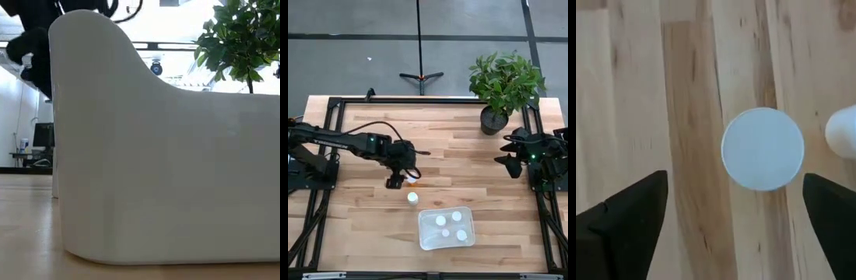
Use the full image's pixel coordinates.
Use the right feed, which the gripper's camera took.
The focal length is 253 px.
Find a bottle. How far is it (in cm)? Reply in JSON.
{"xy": [762, 148], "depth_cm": 13.4}
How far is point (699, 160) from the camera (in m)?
0.201
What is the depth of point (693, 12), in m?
0.207
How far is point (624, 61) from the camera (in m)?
0.207
